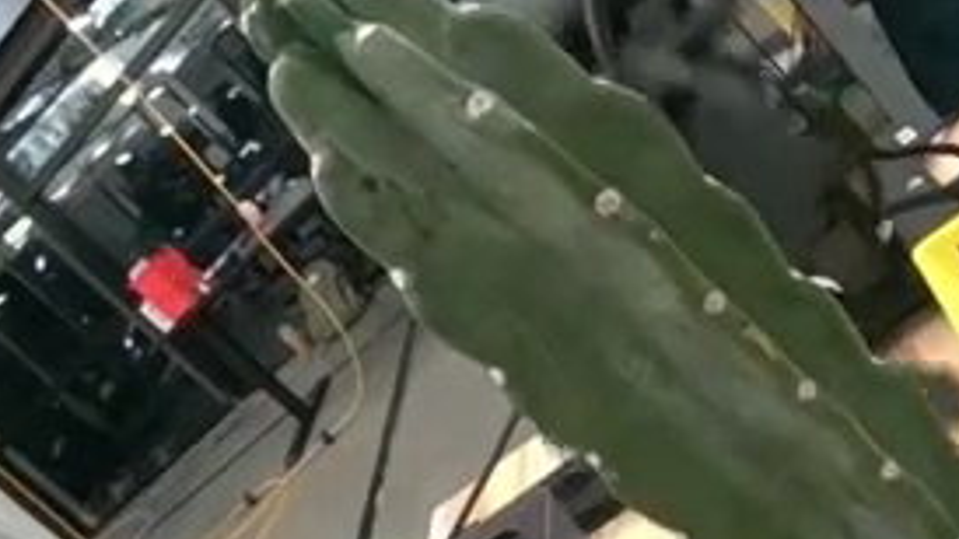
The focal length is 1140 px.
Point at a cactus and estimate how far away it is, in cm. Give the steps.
Position in the image: (586, 264)
Edge pixels: (589, 455), (776, 251)
Apparent span = sqrt((776 - 589)**2 + (455 - 251)**2) = 277 px
Real span ~ 6.0 cm
Depth = focal length * real span / apparent span = 1140 * 6.0 / 277 = 24.7 cm
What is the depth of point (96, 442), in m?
4.99
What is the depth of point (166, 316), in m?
4.76
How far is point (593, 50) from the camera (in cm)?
43.9
